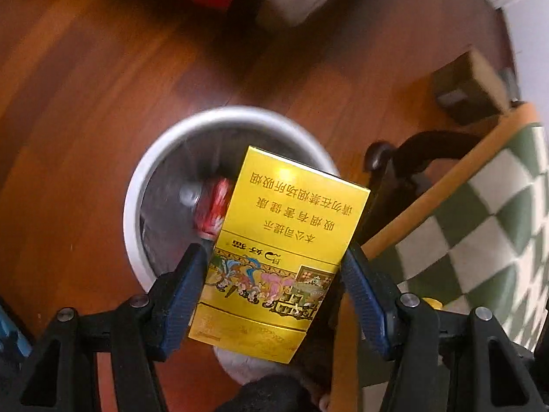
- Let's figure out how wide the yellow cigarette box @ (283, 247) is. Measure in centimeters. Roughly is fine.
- Best guess: 5 cm.
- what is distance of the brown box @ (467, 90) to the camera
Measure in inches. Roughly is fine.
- Around 26 in.
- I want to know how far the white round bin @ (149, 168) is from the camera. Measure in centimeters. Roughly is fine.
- 23 cm, roughly.
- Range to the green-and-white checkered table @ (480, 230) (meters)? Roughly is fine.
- About 0.25 m.
